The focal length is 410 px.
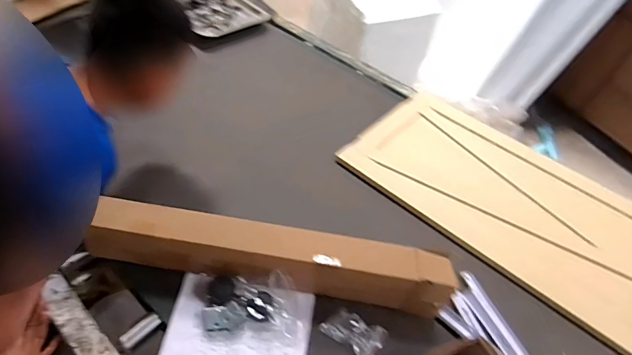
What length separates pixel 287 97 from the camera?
4.619 ft

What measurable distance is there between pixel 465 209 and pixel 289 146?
0.738 meters

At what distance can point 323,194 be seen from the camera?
1.533 m

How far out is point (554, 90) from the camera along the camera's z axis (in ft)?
7.872

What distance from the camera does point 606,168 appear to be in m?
2.354

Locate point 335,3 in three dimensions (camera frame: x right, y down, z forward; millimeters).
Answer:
(85, -887, 2143)

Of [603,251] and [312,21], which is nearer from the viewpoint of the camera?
[603,251]

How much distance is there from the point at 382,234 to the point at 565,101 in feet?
5.079

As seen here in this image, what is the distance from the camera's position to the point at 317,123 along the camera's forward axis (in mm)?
1433

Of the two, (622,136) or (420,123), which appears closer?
(420,123)

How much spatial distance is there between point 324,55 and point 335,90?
118mm

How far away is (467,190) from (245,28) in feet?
2.672

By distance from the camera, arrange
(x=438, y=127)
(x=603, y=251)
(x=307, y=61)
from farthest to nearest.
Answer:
1. (x=307, y=61)
2. (x=438, y=127)
3. (x=603, y=251)

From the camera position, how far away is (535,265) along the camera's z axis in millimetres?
840

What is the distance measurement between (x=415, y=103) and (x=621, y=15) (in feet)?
5.247

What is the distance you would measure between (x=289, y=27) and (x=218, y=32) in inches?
9.23

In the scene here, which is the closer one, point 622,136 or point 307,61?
point 307,61

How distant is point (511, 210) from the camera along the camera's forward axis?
89.3 cm

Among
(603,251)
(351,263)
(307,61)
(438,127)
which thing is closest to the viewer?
(351,263)

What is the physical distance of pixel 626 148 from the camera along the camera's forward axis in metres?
2.388

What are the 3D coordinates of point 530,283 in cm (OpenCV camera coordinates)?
(38.6, 19.5, 80.7)

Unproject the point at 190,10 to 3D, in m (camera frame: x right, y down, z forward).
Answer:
(-0.392, -0.517, 1.231)

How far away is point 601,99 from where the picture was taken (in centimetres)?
230.4
